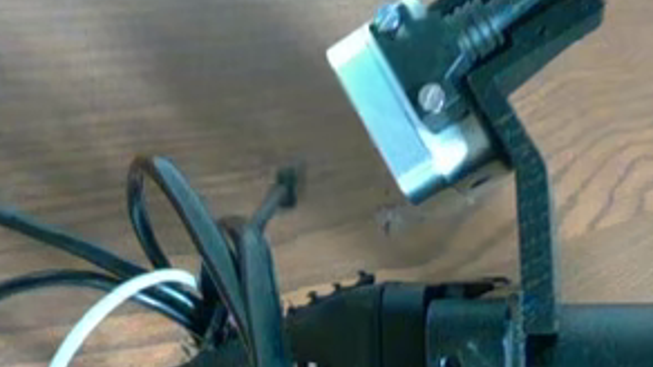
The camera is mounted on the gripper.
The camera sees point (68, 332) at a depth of 11.6 inches.
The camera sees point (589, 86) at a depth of 23.5 inches.
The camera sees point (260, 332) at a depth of 3.6 inches.
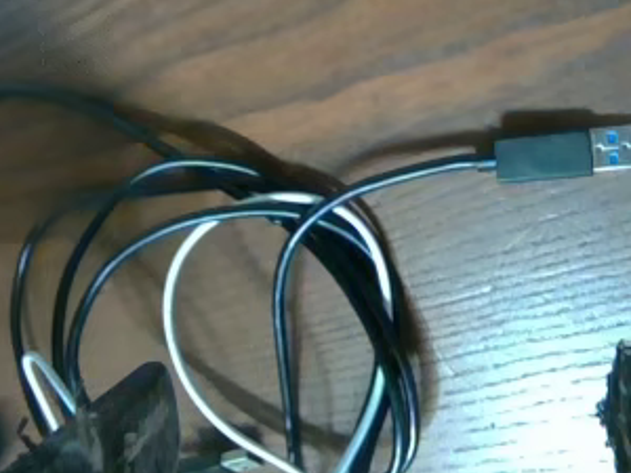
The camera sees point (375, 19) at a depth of 8.3 inches.
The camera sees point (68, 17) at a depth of 10.5 inches.
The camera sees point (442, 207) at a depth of 8.6 inches.
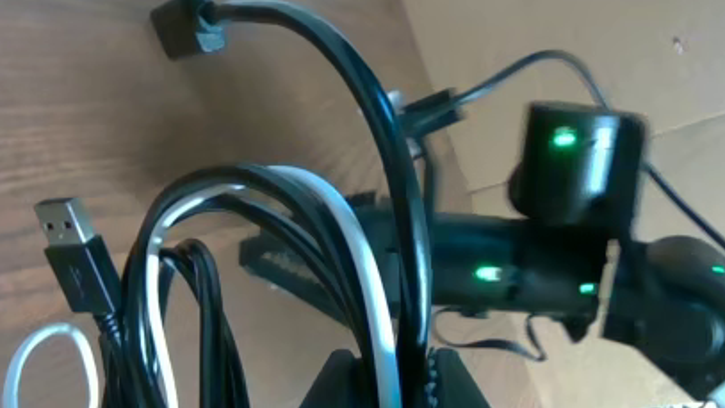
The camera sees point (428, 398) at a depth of 3.1 inches.
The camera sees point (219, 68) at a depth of 20.7 inches.
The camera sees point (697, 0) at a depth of 29.4 inches.
